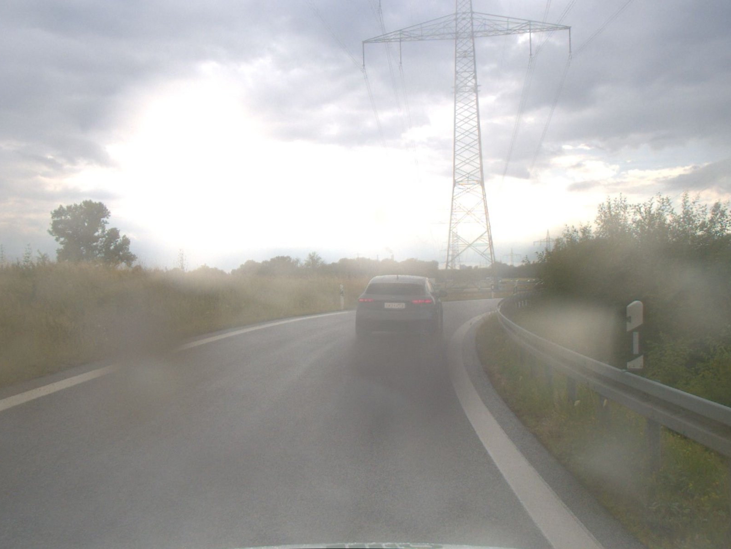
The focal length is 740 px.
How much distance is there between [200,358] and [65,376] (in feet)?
8.87

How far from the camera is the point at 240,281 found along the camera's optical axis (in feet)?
118

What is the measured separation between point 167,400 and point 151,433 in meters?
1.65

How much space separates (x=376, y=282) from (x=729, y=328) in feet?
21.0

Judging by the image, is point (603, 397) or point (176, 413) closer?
point (603, 397)

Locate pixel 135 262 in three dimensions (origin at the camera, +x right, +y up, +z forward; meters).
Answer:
(-9.83, 0.49, 31.33)

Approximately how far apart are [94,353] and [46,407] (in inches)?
227

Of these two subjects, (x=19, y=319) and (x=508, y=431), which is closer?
(x=508, y=431)

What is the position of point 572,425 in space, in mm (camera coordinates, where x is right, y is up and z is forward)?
(2086, -1451, 7509)

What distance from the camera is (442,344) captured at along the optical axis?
46.8ft

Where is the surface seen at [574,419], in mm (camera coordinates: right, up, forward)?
(2118, -1393, 7526)

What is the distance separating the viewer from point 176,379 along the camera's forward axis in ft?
33.3

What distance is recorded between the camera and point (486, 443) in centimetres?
716

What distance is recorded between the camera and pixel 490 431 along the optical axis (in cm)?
746

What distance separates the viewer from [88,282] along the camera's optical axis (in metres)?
23.5

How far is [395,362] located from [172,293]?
16.0 metres

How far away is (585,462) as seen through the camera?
20.5 ft

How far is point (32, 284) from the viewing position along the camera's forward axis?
23107mm

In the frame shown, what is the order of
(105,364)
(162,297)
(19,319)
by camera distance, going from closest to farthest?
1. (105,364)
2. (19,319)
3. (162,297)

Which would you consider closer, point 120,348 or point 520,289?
point 120,348

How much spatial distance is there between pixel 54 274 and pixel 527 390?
1963 centimetres

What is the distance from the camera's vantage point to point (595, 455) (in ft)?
21.4

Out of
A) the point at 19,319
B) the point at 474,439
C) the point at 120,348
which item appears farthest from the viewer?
the point at 19,319
